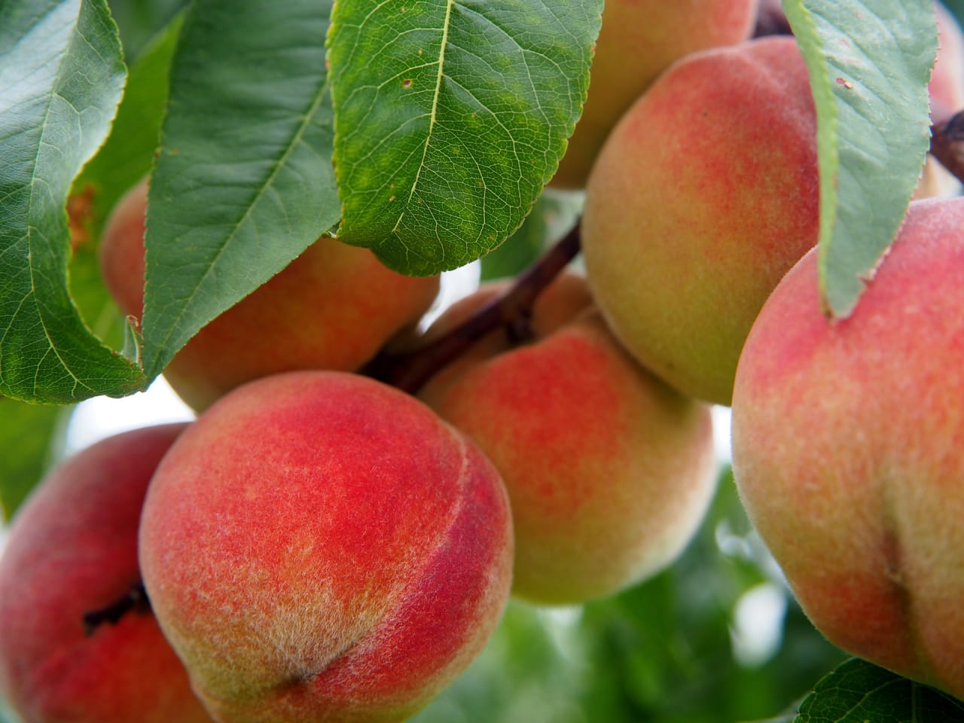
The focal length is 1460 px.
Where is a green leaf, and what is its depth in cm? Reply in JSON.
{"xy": [117, 181], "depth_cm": 33.0}
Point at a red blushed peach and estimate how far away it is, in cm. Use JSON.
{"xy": [704, 210], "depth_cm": 25.9}
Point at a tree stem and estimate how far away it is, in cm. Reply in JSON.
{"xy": [477, 324], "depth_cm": 31.1}
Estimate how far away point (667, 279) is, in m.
0.266
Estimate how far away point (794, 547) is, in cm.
21.6
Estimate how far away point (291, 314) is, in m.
0.279
